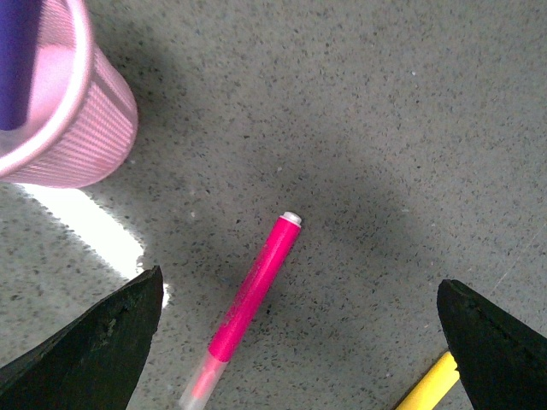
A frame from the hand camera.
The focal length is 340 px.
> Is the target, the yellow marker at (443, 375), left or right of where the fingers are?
Right
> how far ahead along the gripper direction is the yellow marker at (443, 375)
6.7 centimeters
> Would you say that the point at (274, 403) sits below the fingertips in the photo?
Yes
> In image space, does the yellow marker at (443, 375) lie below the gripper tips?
Yes
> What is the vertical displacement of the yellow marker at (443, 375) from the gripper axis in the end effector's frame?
Down by 14.4 centimeters
